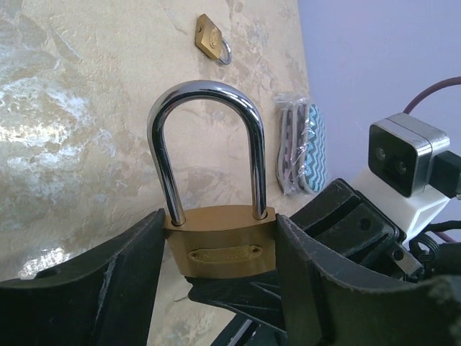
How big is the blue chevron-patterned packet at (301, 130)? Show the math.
Physical span ~ 14.7 cm
Opposite edges: (301, 96), (301, 191)
Span in the image = 191 - 96 = 95 px
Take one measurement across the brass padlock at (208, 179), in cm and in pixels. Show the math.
Physical span ~ 4.7 cm
Opposite edges: (162, 186), (264, 172)
Span in the image = sqrt((264 - 162)**2 + (186 - 172)**2) = 103 px
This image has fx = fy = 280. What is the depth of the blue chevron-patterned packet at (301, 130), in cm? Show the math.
Depth = focal length * physical span / span in the image = 280 * 14.7 / 95 = 43.3 cm
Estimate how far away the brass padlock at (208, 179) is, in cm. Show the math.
Depth = focal length * physical span / span in the image = 280 * 4.7 / 103 = 12.8 cm
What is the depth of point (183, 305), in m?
0.25
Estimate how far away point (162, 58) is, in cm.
25.1
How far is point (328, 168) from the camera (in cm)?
68.2
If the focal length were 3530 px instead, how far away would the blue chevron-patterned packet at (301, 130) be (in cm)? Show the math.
Depth = focal length * physical span / span in the image = 3530 * 14.7 / 95 = 546.2 cm
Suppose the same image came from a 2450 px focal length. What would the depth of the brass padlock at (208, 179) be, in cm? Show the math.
Depth = focal length * physical span / span in the image = 2450 * 4.7 / 103 = 111.8 cm
